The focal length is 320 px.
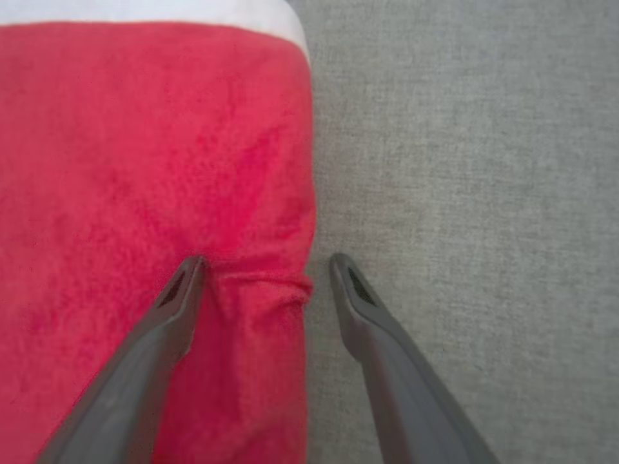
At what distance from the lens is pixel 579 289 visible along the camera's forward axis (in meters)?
0.082

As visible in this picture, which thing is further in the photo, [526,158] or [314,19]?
[314,19]

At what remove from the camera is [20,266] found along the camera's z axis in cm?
10.3

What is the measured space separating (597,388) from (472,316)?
0.031 meters

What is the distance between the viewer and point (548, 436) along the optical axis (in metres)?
0.074

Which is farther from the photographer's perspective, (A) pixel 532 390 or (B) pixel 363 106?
(B) pixel 363 106

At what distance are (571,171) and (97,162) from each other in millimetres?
152

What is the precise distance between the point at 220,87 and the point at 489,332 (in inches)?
4.53

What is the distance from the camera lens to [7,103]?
11.7 cm

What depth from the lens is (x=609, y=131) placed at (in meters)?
0.090

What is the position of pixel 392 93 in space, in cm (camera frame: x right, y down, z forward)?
(2.6, -4.3, 10.4)

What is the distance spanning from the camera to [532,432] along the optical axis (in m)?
0.074

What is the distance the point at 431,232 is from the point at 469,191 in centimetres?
1.6

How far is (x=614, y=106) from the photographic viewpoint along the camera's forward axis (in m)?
0.091

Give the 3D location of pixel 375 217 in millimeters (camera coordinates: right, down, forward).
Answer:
(20, -4, 96)

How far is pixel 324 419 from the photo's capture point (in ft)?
0.283

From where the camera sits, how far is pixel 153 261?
3.98 inches

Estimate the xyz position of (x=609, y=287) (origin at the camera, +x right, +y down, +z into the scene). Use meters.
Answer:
(0.073, 0.014, 0.080)

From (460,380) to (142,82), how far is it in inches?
5.77

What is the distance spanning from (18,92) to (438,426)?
0.182 m

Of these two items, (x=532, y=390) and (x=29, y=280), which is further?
(x=29, y=280)
